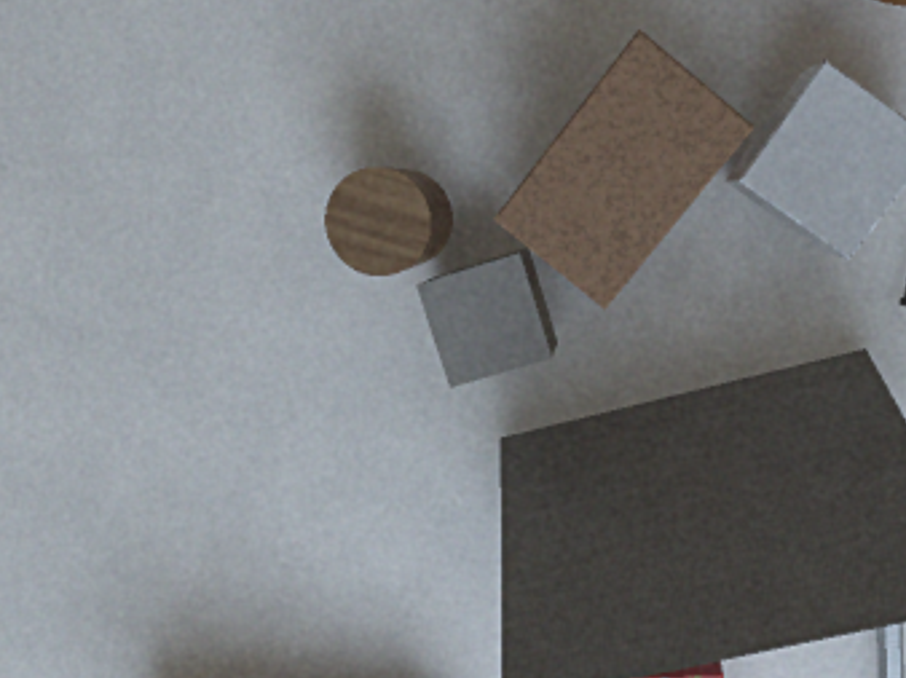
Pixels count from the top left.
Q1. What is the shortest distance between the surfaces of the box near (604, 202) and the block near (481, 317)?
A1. 0.8cm

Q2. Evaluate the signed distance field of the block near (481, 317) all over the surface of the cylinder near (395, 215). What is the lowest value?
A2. 0.6cm

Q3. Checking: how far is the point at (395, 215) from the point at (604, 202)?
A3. 8.1cm

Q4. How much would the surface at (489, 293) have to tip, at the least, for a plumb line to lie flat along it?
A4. 90 degrees

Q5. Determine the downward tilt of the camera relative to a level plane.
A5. 78 degrees

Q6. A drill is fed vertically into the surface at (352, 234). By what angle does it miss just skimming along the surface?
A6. 90 degrees

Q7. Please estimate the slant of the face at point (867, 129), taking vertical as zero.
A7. 90 degrees

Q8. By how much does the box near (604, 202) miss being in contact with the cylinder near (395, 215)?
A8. 2.5cm

